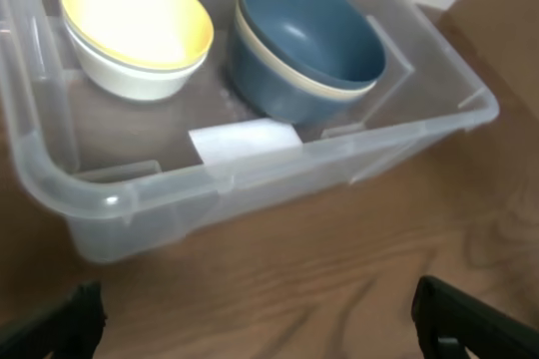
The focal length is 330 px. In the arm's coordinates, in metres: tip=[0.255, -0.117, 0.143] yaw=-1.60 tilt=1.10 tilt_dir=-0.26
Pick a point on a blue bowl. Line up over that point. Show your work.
Blue bowl: pixel (316, 33)
Going straight down, the gripper lands at: (152, 350)
Gap right in the image ~ 0.121 m
Gap up in the image ~ 0.341 m
Image right, in the arm's axes = (cos(yaw), sin(yaw)) = (cos(-1.60), sin(-1.60)) = (-0.029, -1.000)
Image up, in the arm's axes = (-sin(yaw), cos(yaw)) = (1.000, -0.029)
Move = gap right * image right + gap up * image up = 0.121 * (-0.029, -1.000) + 0.341 * (1.000, -0.029) = (0.337, -0.131) m
Goal = tip + move = (0.255, -0.117) + (0.337, -0.131) = (0.592, -0.248) m
Distance to move = sqrt(0.337**2 + (-0.131)**2) = 0.362 m
Lined up already (within 0.02 m)? 0.362 >= 0.02, so no
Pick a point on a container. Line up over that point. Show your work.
Container: pixel (111, 168)
Going straight down, the gripper lands at: (152, 350)
Gap right in the image ~ -0.056 m
Gap up in the image ~ 0.128 m
Image right, in the arm's axes = (cos(yaw), sin(yaw)) = (cos(-1.60), sin(-1.60)) = (-0.029, -1.000)
Image up, in the arm's axes = (-sin(yaw), cos(yaw)) = (1.000, -0.029)
Move = gap right * image right + gap up * image up = -0.056 * (-0.029, -1.000) + 0.128 * (1.000, -0.029) = (0.130, 0.052) m
Goal = tip + move = (0.255, -0.117) + (0.130, 0.052) = (0.385, -0.065) m
Distance to move = sqrt(0.130**2 + 0.052**2) = 0.140 m
Lined up already (within 0.02 m)? 0.140 >= 0.02, so no
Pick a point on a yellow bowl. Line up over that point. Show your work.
Yellow bowl: pixel (153, 34)
Going straight down, the gripper lands at: (152, 350)
Gap right in the image ~ -0.054 m
Gap up in the image ~ 0.263 m
Image right, in the arm's axes = (cos(yaw), sin(yaw)) = (cos(-1.60), sin(-1.60)) = (-0.029, -1.000)
Image up, in the arm's axes = (-sin(yaw), cos(yaw)) = (1.000, -0.029)
Move = gap right * image right + gap up * image up = -0.054 * (-0.029, -1.000) + 0.263 * (1.000, -0.029) = (0.265, 0.046) m
Goal = tip + move = (0.255, -0.117) + (0.265, 0.046) = (0.520, -0.071) m
Distance to move = sqrt(0.265**2 + 0.046**2) = 0.269 m
Lined up already (within 0.02 m)? 0.269 >= 0.02, so no
